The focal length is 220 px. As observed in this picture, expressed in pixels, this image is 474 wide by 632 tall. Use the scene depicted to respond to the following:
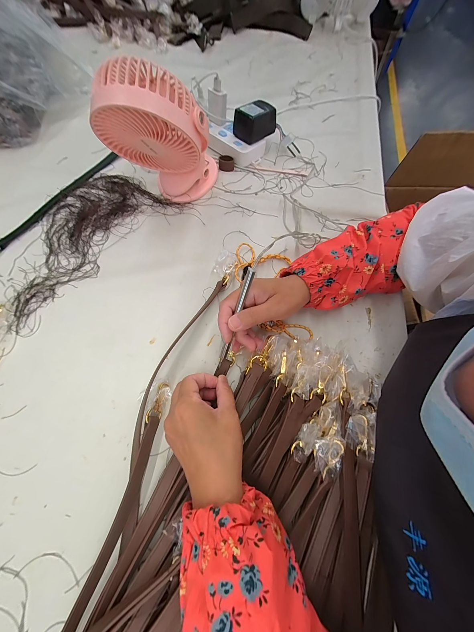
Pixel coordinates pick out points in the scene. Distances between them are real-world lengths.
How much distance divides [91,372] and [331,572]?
14.05 inches

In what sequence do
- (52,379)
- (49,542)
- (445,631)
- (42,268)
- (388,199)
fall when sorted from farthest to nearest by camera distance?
(388,199) → (42,268) → (52,379) → (49,542) → (445,631)

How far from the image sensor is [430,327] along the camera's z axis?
0.243 m

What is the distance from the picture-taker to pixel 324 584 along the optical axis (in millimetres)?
223

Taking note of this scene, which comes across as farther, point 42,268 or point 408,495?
point 42,268

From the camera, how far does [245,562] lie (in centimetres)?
16.4

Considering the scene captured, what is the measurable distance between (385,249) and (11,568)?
0.560 m

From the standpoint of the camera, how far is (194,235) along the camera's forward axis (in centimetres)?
39.1

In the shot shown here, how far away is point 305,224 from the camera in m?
0.410

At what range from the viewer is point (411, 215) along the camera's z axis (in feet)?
1.013

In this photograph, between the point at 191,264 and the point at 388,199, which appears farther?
the point at 388,199

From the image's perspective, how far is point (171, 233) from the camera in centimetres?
39.1

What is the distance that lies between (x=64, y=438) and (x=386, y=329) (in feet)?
1.503

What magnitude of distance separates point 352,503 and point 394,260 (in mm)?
296

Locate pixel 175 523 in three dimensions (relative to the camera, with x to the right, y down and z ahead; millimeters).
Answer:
(-63, 214, 231)

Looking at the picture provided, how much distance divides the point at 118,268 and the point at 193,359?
19.8cm

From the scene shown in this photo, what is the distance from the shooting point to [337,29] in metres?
0.625

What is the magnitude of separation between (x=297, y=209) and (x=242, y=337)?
0.262 metres

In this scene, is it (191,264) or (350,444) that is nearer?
(350,444)

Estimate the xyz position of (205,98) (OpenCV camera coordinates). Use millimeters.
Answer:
(-59, -412, 424)

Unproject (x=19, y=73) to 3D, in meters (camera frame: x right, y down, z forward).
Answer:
(-0.402, -0.447, 0.414)

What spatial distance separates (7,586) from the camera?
230 mm

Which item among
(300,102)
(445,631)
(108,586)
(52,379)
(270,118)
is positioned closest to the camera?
(445,631)
